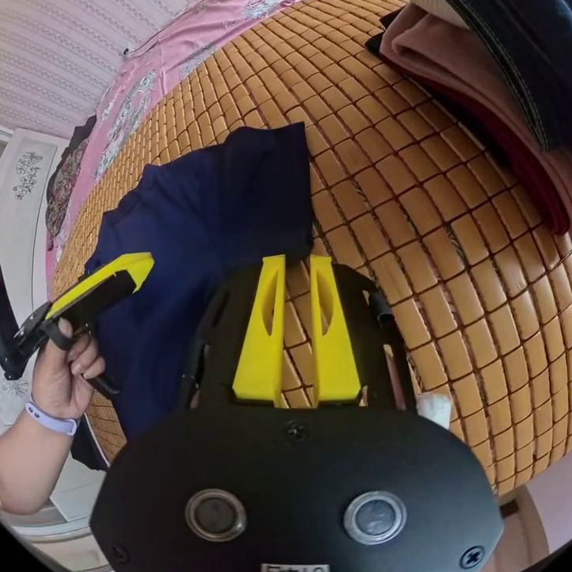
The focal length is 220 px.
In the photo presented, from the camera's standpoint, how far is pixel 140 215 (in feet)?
1.019

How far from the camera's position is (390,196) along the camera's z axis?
6.34 inches

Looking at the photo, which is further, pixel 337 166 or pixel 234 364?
pixel 337 166

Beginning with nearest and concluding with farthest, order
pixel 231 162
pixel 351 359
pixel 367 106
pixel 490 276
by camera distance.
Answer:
pixel 351 359 → pixel 490 276 → pixel 367 106 → pixel 231 162

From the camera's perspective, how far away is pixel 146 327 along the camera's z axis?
290mm

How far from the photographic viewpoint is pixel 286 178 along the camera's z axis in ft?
0.656

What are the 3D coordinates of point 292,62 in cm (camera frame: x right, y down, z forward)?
(0.5, -29.6, 20.1)

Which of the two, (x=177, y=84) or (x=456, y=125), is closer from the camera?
(x=456, y=125)

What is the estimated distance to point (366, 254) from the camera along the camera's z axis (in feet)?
0.558

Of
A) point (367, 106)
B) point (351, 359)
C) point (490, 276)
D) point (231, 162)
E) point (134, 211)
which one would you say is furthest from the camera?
point (134, 211)

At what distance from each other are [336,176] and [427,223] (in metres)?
0.090

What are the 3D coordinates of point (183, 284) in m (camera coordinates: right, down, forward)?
(-0.127, 0.000, 0.260)

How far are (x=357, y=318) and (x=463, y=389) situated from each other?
0.484ft

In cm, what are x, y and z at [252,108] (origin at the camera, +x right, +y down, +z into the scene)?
(-4.7, -22.4, 22.3)

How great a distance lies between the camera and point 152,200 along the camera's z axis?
29.1 centimetres

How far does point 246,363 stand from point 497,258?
0.623ft

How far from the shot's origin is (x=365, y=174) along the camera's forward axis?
0.558 ft

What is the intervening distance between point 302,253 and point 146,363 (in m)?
0.290

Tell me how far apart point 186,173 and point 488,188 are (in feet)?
1.114

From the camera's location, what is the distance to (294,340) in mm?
195

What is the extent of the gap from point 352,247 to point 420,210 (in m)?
0.064

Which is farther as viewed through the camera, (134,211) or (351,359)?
(134,211)

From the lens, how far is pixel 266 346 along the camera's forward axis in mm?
74
